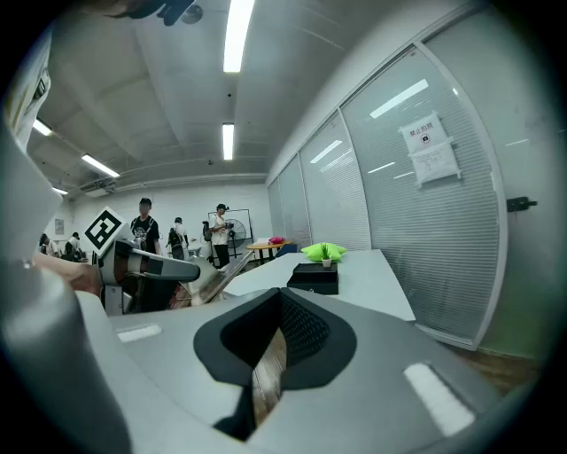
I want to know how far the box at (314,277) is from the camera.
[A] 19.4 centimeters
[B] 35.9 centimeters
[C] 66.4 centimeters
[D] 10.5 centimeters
C

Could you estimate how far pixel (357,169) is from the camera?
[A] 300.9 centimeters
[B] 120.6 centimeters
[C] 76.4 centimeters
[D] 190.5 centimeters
B

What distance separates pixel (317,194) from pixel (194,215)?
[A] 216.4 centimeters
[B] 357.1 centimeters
B

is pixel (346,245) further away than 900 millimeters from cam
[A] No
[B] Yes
B

